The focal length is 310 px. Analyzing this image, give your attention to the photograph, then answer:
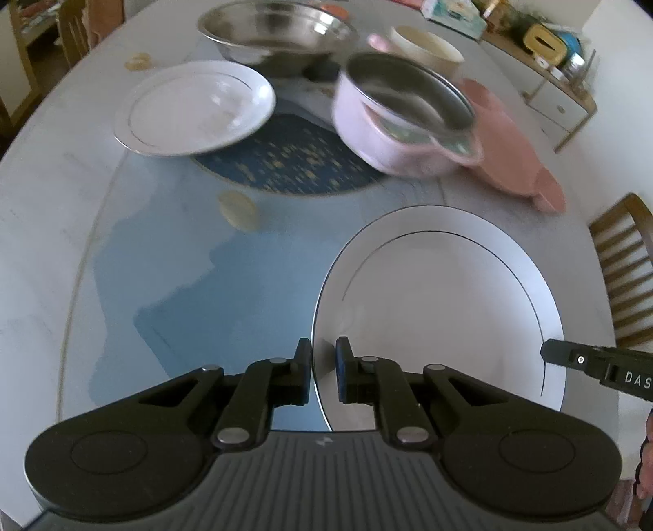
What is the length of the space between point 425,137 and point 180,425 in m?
0.22

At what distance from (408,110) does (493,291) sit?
0.19 meters

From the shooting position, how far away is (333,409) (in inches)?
5.49

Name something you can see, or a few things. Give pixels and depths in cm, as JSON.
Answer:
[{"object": "large white plate", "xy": [441, 310], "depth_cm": 18.6}, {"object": "steel liner", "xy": [408, 92], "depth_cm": 26.0}]

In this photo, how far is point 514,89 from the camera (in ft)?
1.57

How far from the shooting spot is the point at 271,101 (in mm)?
245

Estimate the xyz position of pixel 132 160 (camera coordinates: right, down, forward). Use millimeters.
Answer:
(-161, -94, 209)

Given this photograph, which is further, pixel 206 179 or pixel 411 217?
pixel 206 179

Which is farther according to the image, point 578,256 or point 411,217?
point 578,256

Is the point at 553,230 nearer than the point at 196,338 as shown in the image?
No

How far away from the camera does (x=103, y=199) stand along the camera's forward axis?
190mm

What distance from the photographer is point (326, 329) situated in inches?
6.12

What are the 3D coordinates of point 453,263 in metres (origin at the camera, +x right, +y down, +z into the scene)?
(0.087, -0.006, 0.192)

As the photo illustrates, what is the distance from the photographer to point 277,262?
203 millimetres

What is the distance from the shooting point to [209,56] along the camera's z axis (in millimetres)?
291

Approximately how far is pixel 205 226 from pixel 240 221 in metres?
0.03

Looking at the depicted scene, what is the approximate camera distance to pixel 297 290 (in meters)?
0.20

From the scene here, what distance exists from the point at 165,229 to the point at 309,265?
105 mm
